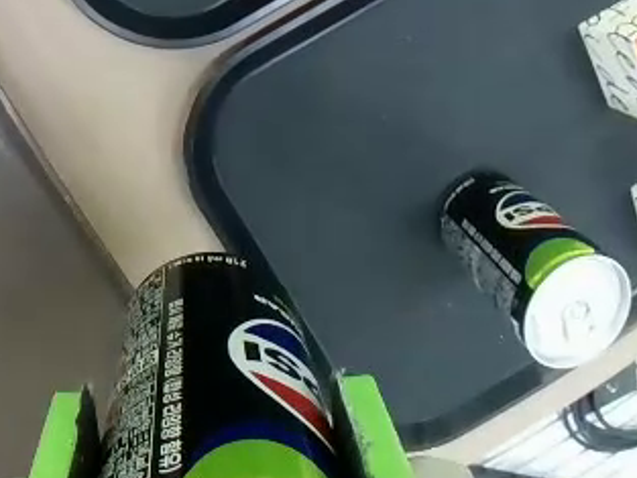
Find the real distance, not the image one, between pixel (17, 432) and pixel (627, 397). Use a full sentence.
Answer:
From pixel (17, 432) to pixel (627, 397) it is 55.1 cm.
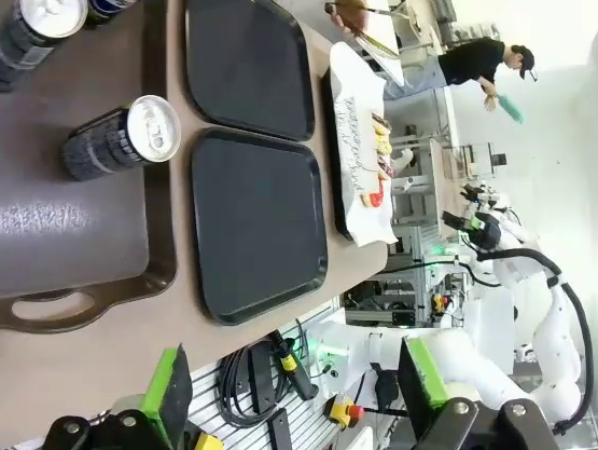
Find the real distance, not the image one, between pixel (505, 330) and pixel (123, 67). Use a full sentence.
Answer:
From pixel (505, 330) to pixel (123, 67) it is 259.9 cm.
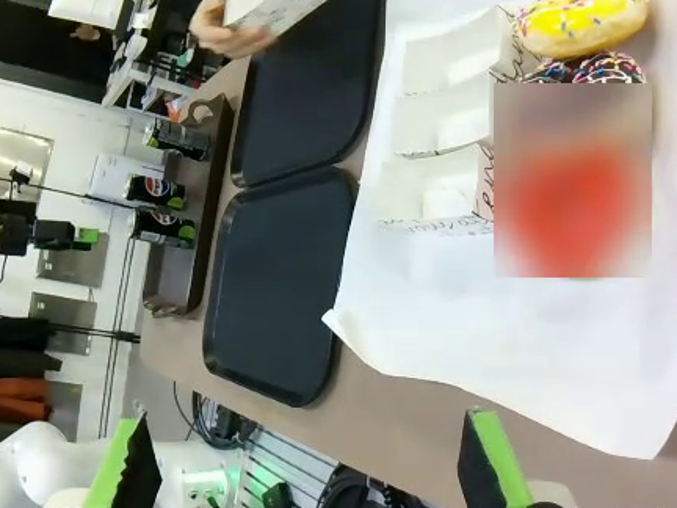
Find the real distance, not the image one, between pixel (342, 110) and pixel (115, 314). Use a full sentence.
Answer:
From pixel (342, 110) to pixel (115, 314) it is 341.3 cm.
